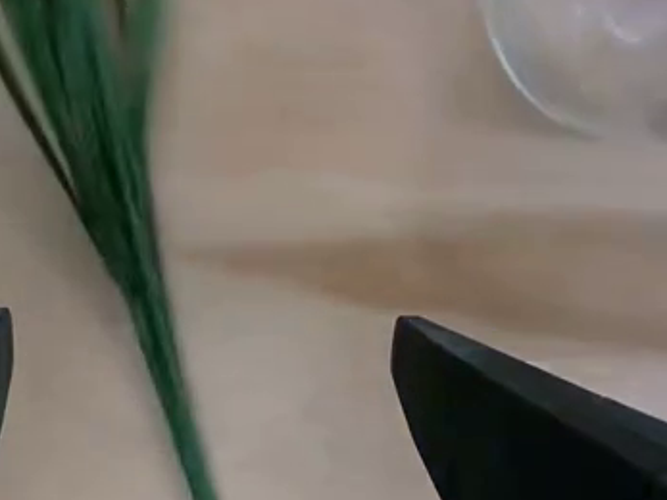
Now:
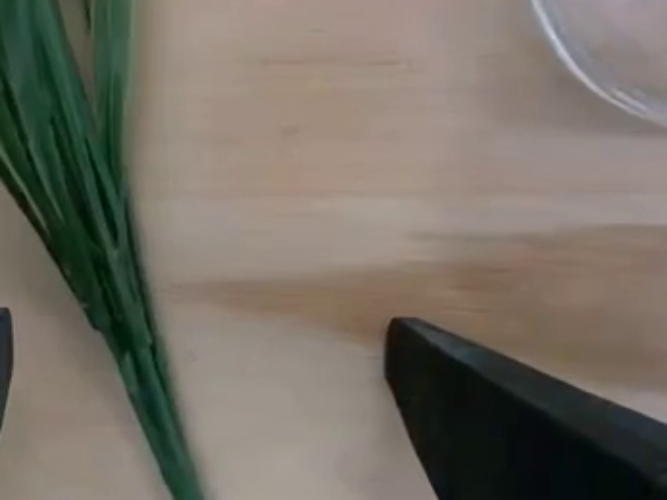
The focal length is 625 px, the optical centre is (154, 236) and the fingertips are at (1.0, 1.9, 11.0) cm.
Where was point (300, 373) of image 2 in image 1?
[290, 327]
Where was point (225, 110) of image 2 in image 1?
[234, 100]
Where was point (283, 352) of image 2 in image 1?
[275, 309]
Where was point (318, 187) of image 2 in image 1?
[308, 170]
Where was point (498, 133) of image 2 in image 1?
[453, 130]
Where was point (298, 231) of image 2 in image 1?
[291, 206]
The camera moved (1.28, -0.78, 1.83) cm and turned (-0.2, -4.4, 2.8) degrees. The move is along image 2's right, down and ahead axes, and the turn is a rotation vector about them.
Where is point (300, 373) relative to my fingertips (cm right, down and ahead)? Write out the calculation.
Same point in image 1: (290, 327)
Lens distortion: small
Corrected for the turn = (290, 327) rotated by (0.2, 4.4, -2.8) degrees = (345, 319)
Shift in y = 319 - 373 = -54 px
Pixels from centre = 319 - 236 = 83 px
Depth = (focal length * move down - pixels from centre * move ahead) / shift = (625 * (-0.78) - 83 * 1.83) / (-54) = (-487.5 - 151.89) / (-54) = -639.39 / (-54) = 11.8 cm
Right of the camera = (x - centre x) * depth / focal length = (300 - 154) * 11.8 / 625 = 2.8 cm
Down from the camera = (y - centre y) * depth / focal length = (373 - 236) * 11.8 / 625 = 2.6 cm
Offset = (right, down, depth) - fingertips = (2.8, 2.6, 11.8) - (1.0, 1.9, 11.0) = (1.8, 0.7, 0.8) cm
Between the fingers? maybe
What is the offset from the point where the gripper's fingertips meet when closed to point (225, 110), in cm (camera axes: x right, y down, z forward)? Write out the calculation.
Same point in image 1: (234, 100)
Lens distortion: small
Corrected for the turn = (234, 100) rotated by (0.2, 4.4, -2.8) degrees = (276, 91)
Shift in x = 276 - 225 = 51 px
Pixels from centre = 276 - 154 = 122 px
Depth = (focal length * move right - pixels from centre * move ahead) / shift = (625 * 1.28 - 122 * 1.83) / 51 = (800 - 223.26) / 51 = 576.74 / 51 = 11.3 cm
Right of the camera = (x - centre x) * depth / focal length = (225 - 154) * 11.3 / 625 = 1.3 cm
Down from the camera = (y - centre y) * depth / focal length = (110 - 236) * 11.3 / 625 = -2.3 cm
Offset = (right, down, depth) - fingertips = (1.3, -2.3, 11.3) - (1.0, 1.9, 11.0) = (0.3, -4.2, 0.3) cm
Between the fingers? no
